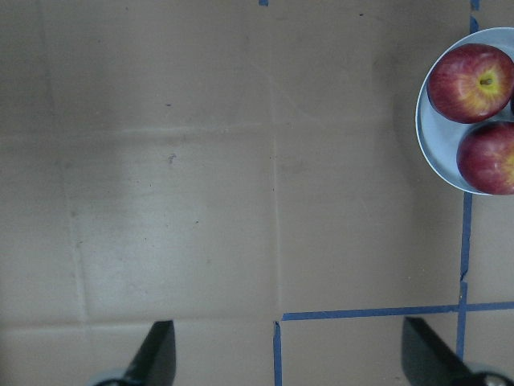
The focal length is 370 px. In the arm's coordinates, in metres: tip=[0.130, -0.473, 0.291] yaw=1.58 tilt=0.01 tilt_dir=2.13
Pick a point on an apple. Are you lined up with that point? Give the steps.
Apple: at (470, 86)
Going straight down, the gripper lands at: (268, 217)
Gap right in the image ~ 0.195 m
Gap up in the image ~ 0.135 m
Image right, in the arm's axes = (cos(yaw), sin(yaw)) = (cos(1.58), sin(1.58)) = (-0.009, 1.000)
Image up, in the arm's axes = (-sin(yaw), cos(yaw)) = (-1.000, -0.009)
Move = gap right * image right + gap up * image up = 0.195 * (-0.009, 1.000) + 0.135 * (-1.000, -0.009) = (-0.137, 0.194) m
New position = tip + move = (0.130, -0.473) + (-0.137, 0.194) = (-0.007, -0.279) m
Length of the move = sqrt((-0.137)**2 + 0.194**2) = 0.237 m
Lined up (within 0.02 m)? 0.237 >= 0.02, so no
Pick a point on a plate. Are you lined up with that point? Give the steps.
Plate: at (439, 134)
Going straight down, the gripper lands at: (268, 217)
Gap right in the image ~ 0.201 m
Gap up in the image ~ 0.093 m
Image right, in the arm's axes = (cos(yaw), sin(yaw)) = (cos(1.58), sin(1.58)) = (-0.009, 1.000)
Image up, in the arm's axes = (-sin(yaw), cos(yaw)) = (-1.000, -0.009)
Move = gap right * image right + gap up * image up = 0.201 * (-0.009, 1.000) + 0.093 * (-1.000, -0.009) = (-0.095, 0.200) m
New position = tip + move = (0.130, -0.473) + (-0.095, 0.200) = (0.035, -0.273) m
Length of the move = sqrt((-0.095)**2 + 0.200**2) = 0.221 m
Lined up (within 0.02 m)? 0.221 >= 0.02, so no
